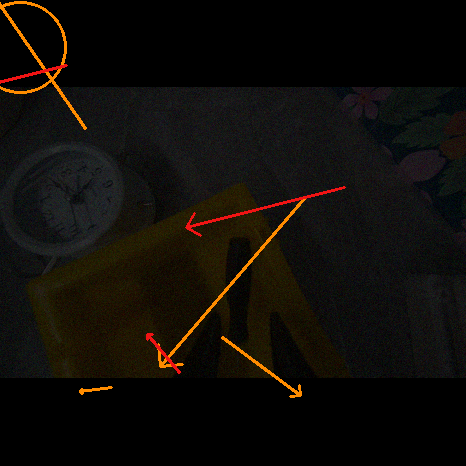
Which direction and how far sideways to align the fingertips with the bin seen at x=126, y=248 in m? left 0.057
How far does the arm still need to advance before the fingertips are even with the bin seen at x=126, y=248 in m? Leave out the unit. 0.009
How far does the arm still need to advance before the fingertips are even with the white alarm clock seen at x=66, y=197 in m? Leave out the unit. 0.058
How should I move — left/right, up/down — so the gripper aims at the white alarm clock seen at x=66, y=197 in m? left 0.129 and up 0.051
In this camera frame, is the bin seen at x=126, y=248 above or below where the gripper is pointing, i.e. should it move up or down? up
